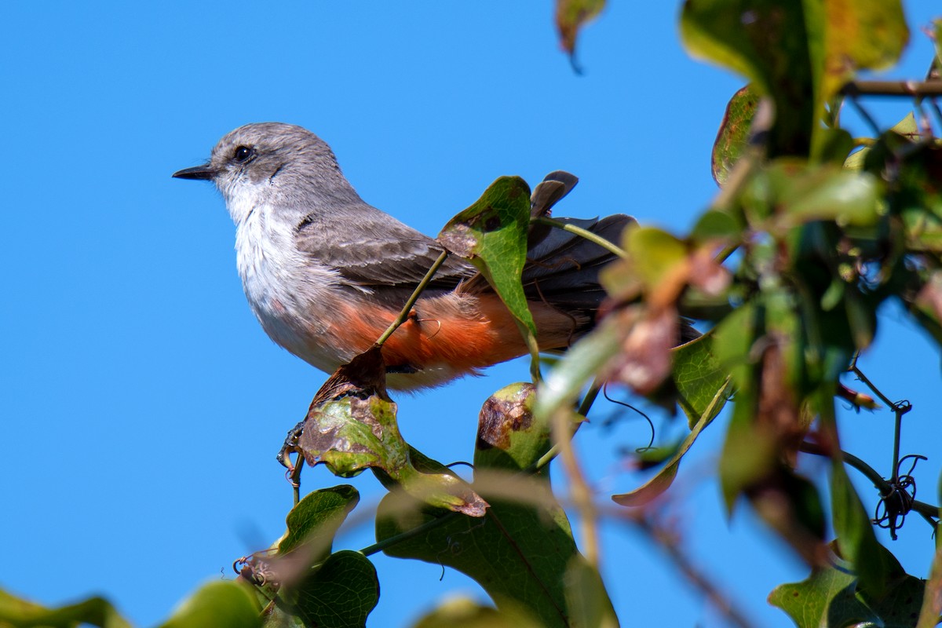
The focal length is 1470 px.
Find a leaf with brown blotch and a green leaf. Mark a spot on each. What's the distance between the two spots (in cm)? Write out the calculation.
Leaf with brown blotch: pixel (375, 438), depth ≈ 35.8 cm
Green leaf: pixel (498, 249), depth ≈ 35.0 cm
Gap across the image ≈ 5.5 cm
Depth gap = 35.8 - 35.0 = 0.8 cm
Distance = √(gap across the image² + depth gap²) = √(5.5² + 0.8²) = 5.6 cm
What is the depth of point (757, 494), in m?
0.265
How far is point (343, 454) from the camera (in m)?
0.355
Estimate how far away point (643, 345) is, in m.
0.261
